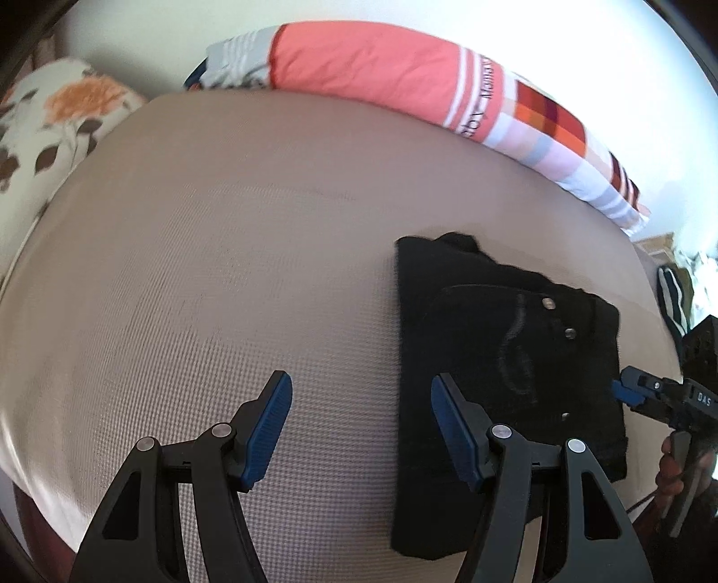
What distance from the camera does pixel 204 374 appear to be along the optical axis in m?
0.15

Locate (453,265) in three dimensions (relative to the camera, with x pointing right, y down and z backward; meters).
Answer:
(0.070, -0.028, -0.197)

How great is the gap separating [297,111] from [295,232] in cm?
22.7

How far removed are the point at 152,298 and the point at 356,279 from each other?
0.524 ft

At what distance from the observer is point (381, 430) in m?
0.16

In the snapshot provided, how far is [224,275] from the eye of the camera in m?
0.19

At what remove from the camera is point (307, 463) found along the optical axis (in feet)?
0.48

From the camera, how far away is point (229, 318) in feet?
0.57

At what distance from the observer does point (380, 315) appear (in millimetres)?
199

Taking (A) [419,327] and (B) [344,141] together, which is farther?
(B) [344,141]

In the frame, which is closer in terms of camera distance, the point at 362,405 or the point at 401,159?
the point at 362,405

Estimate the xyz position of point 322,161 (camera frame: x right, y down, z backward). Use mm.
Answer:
(-40, -149, -263)

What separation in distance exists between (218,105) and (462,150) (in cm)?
37.1

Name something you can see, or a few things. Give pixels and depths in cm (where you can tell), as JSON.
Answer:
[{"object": "black pants", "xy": [508, 358]}, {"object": "floral pillow", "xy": [49, 122]}, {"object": "bed", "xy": [224, 251], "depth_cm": 19.5}, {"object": "coral-and-check pillow", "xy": [381, 71], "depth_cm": 29.9}]

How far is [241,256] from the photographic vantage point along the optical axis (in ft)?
0.64

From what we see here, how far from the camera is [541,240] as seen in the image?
29.6 cm

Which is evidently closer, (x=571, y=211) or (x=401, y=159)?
(x=401, y=159)

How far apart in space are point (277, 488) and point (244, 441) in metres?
0.10
